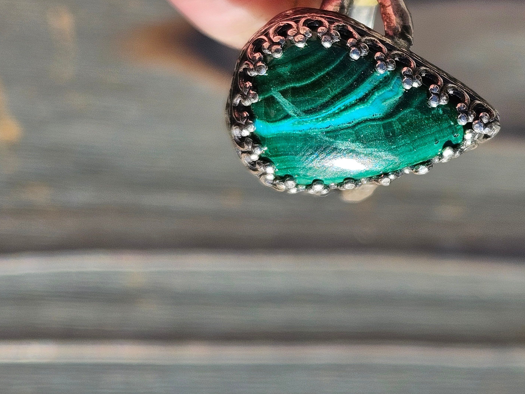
From the image, the width of the scalloped bezel setting is estimated at 0.7 inches.
The true length of the green gemstone, not its pixel size, is 0.9 inches.
A gripper closing on the green gemstone needs an opening of about 0.6 inches.
A ruler laid along the scalloped bezel setting would read about 1.1 inches.
As the crow flies, the scalloped bezel setting @ [357, 48] to the ring @ [346, 94] is 0.2 inches.
